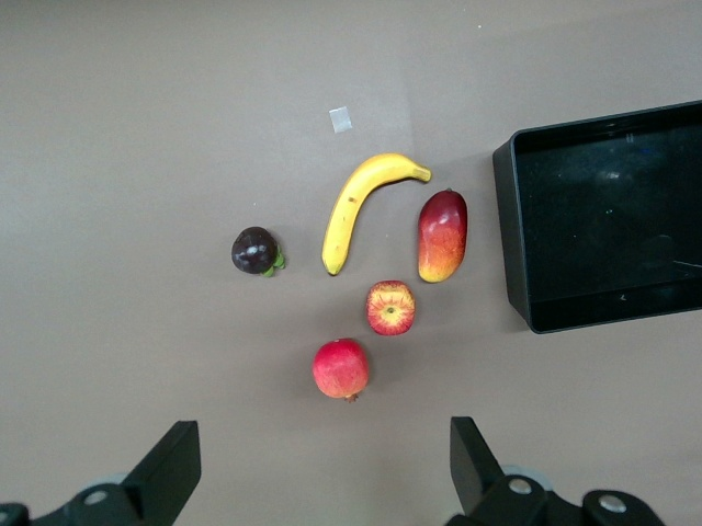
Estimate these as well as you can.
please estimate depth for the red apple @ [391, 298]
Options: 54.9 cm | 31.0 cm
54.9 cm

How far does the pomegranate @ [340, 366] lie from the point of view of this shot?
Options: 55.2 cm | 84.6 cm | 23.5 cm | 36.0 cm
55.2 cm

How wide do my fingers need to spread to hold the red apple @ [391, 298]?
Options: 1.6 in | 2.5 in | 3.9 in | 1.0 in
2.5 in

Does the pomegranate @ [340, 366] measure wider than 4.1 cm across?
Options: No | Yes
Yes

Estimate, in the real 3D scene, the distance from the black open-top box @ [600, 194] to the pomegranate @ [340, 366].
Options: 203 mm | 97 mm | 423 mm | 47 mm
423 mm

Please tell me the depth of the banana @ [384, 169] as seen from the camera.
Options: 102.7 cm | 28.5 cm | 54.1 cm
54.1 cm

